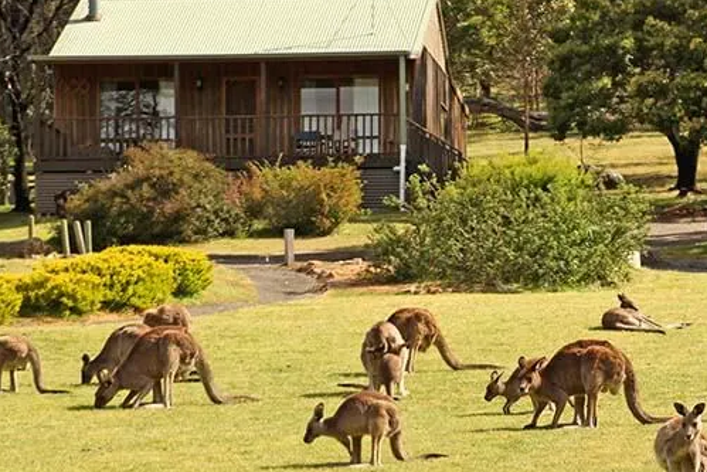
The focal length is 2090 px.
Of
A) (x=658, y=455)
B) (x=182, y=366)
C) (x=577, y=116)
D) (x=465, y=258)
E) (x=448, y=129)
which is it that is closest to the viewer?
(x=658, y=455)

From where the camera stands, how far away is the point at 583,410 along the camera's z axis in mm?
20606

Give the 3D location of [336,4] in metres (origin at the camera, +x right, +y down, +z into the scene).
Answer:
(-0.54, -7.37, 66.72)

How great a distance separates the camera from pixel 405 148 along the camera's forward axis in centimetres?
6192

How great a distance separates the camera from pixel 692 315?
109ft

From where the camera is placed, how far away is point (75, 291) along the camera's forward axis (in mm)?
34461

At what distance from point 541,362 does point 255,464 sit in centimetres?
343

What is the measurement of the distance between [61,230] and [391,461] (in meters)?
29.8

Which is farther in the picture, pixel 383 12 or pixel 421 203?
pixel 383 12

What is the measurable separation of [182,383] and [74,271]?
34.2 feet

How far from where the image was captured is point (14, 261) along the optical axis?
39.0 meters

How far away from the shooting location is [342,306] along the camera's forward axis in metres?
35.6

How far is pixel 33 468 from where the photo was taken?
19.4 m

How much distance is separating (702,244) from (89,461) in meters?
33.9

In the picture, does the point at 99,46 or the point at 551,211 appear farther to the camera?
the point at 99,46

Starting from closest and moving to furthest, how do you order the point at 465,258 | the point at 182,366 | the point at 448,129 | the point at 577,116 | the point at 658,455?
the point at 658,455 → the point at 182,366 → the point at 465,258 → the point at 577,116 → the point at 448,129

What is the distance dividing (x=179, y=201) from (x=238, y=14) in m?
14.8

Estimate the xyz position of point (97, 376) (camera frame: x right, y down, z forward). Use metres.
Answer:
(-3.08, 1.69, 25.22)

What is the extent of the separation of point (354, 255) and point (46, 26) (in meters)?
26.7

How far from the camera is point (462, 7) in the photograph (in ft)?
258

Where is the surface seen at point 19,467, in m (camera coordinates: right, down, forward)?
(-3.10, 2.14, 19.49)

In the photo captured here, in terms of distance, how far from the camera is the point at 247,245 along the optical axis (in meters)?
52.1
